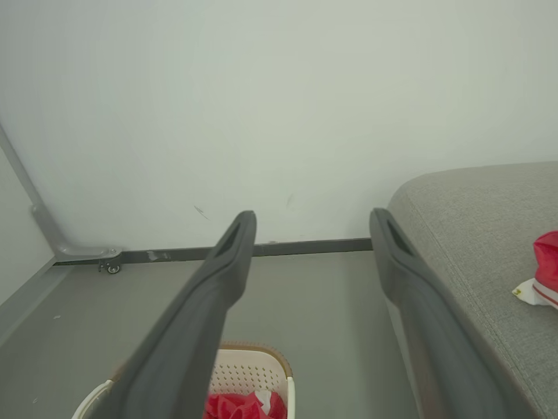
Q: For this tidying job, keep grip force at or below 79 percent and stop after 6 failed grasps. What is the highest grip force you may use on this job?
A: The highest grip force I may use is 79 percent.
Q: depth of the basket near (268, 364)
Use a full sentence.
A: The basket near (268, 364) has a depth from the camera of 50.2 centimetres.
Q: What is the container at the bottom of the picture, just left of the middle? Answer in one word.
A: Basket
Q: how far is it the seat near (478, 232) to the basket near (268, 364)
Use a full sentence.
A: The seat near (478, 232) and the basket near (268, 364) are 40.1 centimetres apart.
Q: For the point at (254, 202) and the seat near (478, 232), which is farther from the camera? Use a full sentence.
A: Out of the point at (254, 202) and the seat near (478, 232), the one further from the camera is the point at (254, 202).
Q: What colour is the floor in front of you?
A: The floor is grey.
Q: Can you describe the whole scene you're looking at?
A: Your two dark gripper fingers reach into view above a grey floor, with a plain pale wall behind. A grey upholstered seat is on the right with a red item on it, and a light-coloured basket holding something red is at the bottom. On the left, a metal frame with a small caster stands near the wall.
